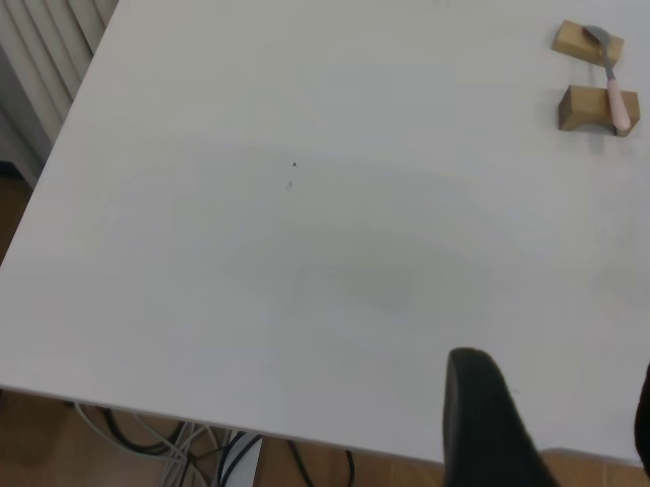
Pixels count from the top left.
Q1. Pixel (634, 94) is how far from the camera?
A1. 22.4 inches

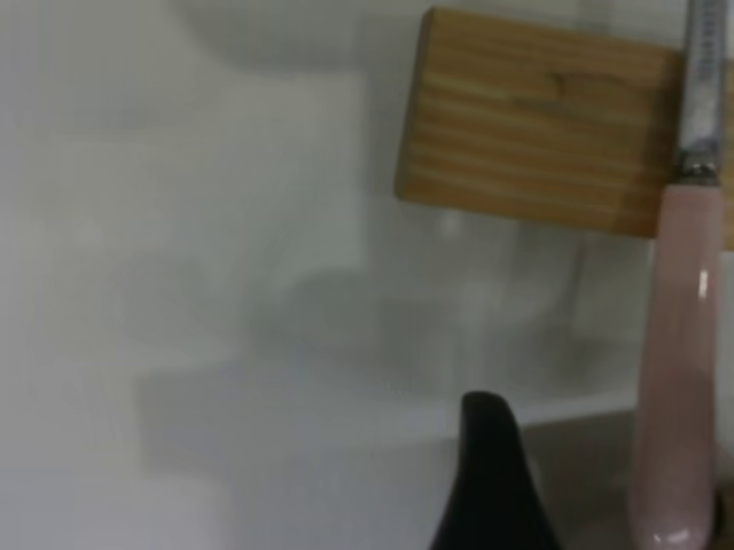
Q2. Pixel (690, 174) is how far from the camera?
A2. 4.8 inches

